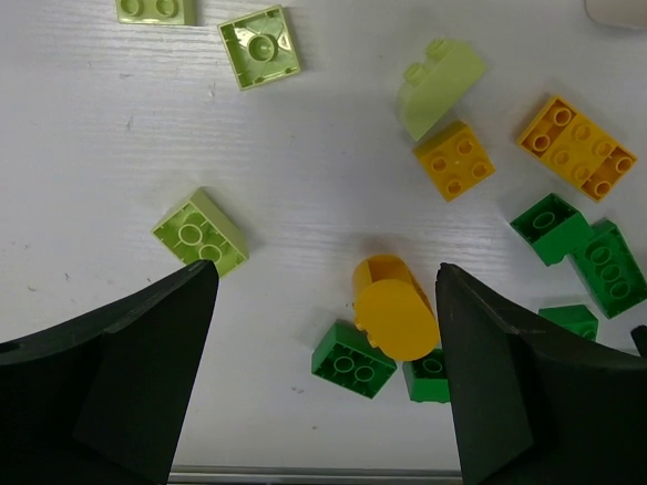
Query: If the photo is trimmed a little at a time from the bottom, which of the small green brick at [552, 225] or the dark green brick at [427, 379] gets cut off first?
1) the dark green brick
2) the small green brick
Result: 1
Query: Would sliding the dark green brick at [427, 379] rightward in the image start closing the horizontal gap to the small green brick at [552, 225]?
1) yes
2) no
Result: 1
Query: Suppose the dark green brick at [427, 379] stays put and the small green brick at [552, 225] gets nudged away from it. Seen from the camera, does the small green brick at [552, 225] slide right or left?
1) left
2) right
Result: 2
